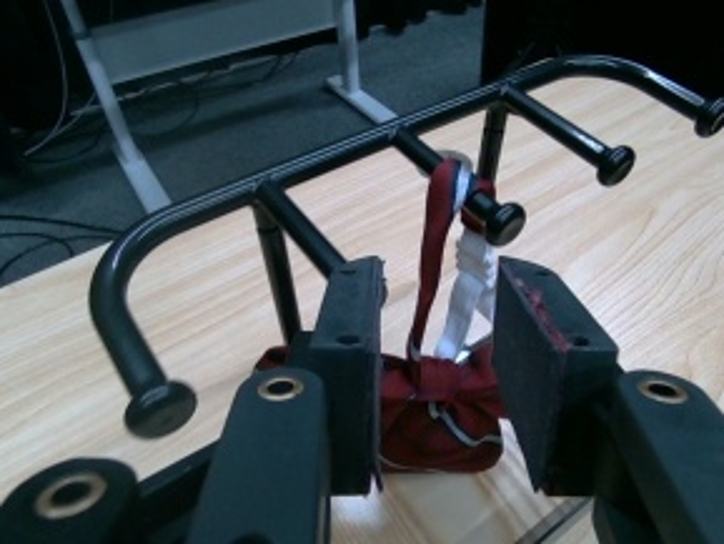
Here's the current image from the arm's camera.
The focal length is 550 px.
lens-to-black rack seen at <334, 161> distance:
15.6 centimetres
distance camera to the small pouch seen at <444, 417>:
22.9 centimetres
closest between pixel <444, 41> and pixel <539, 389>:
pixel <539, 389>
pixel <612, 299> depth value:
35.6 centimetres
